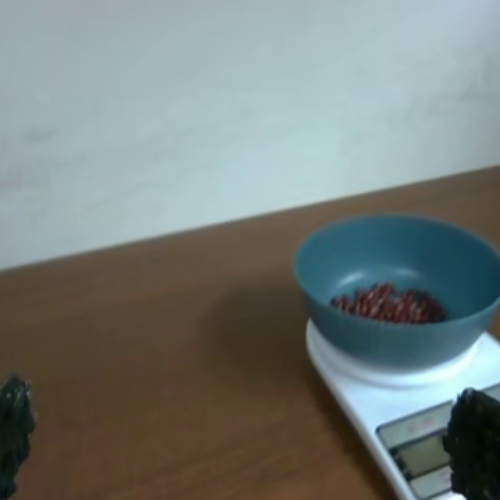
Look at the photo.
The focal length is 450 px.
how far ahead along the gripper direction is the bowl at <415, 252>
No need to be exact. Around 0.32 meters to go.
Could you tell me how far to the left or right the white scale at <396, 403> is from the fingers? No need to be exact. My estimate is 0.11 meters to the right.
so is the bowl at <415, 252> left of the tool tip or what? No
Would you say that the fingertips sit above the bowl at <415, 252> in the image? No.
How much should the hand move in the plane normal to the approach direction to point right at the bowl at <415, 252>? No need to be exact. The gripper should go 0.16 meters to the right and 0.12 meters down.
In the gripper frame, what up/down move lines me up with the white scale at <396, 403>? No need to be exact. Move the gripper 0.18 meters down.
